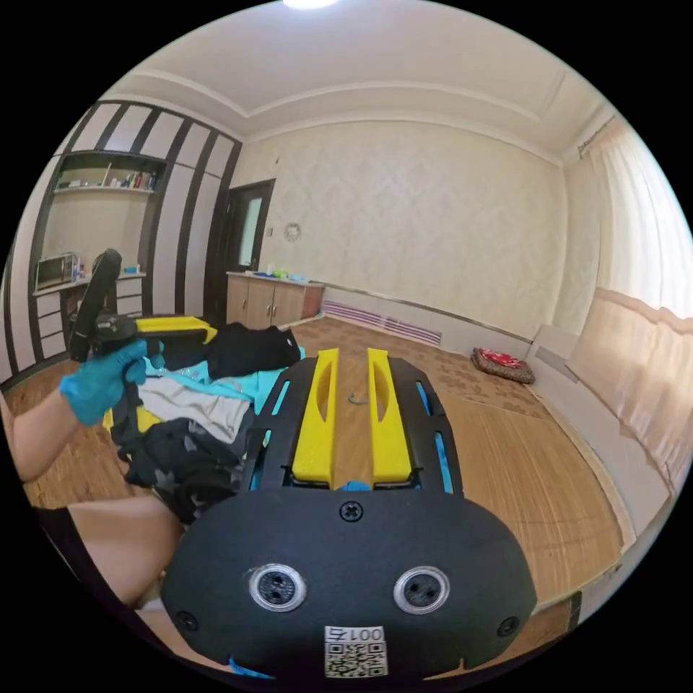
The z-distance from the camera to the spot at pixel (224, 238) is 2.313 m.
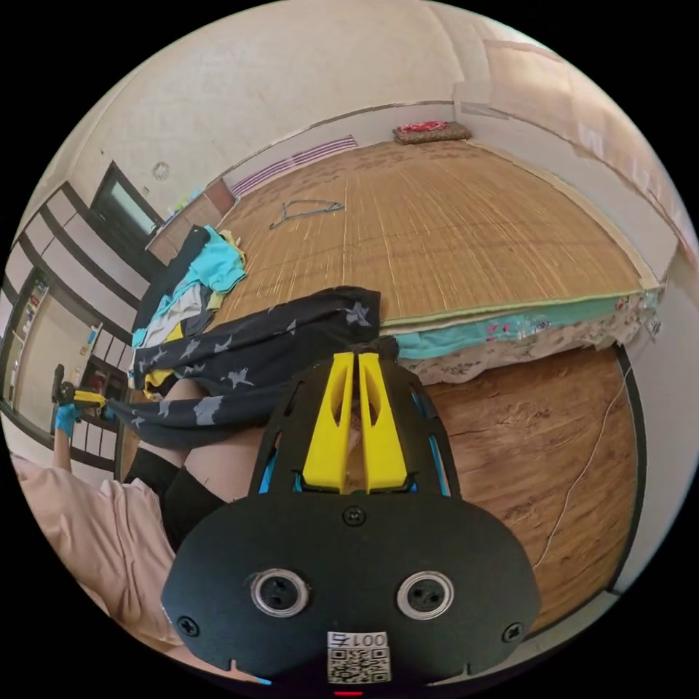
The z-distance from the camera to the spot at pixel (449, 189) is 0.494 m.
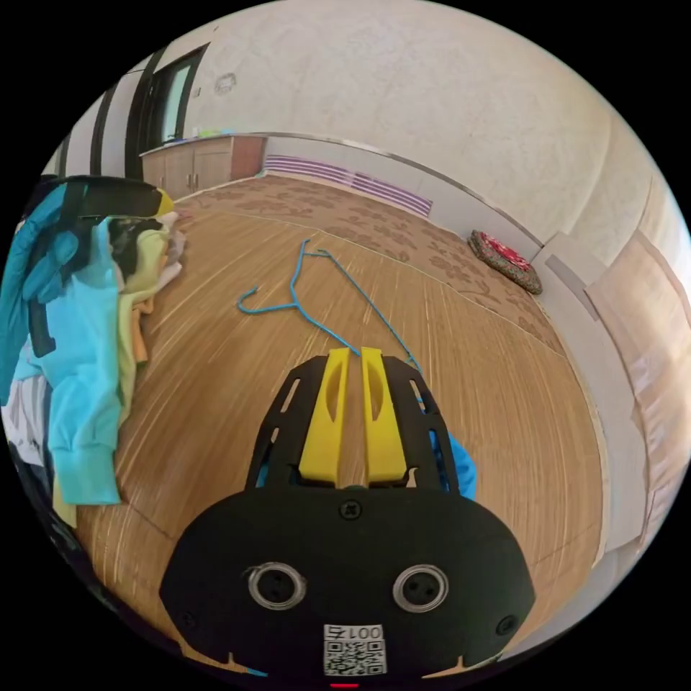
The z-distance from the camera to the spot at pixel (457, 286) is 0.592 m.
